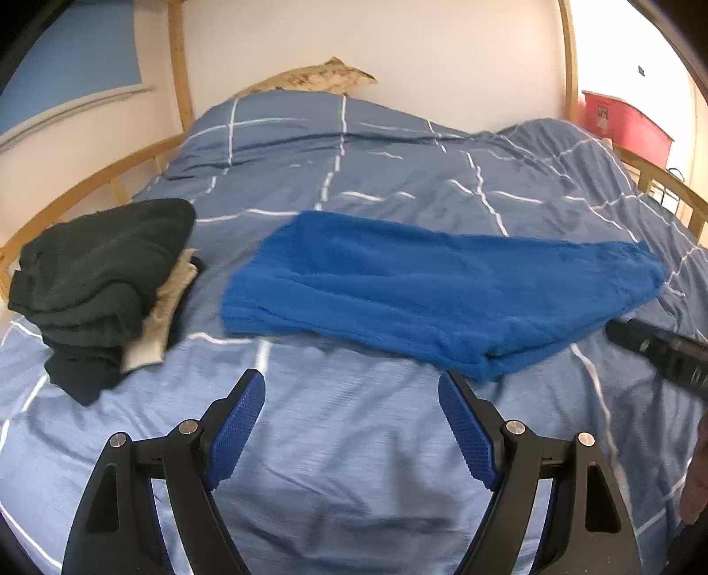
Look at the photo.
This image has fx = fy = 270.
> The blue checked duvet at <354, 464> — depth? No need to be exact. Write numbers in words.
fifteen centimetres
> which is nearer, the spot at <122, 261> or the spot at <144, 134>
the spot at <122, 261>
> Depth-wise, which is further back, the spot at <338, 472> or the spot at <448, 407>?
the spot at <338, 472>
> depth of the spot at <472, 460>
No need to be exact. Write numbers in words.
seven centimetres
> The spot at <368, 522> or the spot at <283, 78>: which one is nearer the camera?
the spot at <368, 522>
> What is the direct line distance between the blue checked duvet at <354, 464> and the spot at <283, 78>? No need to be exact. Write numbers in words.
one hundred centimetres
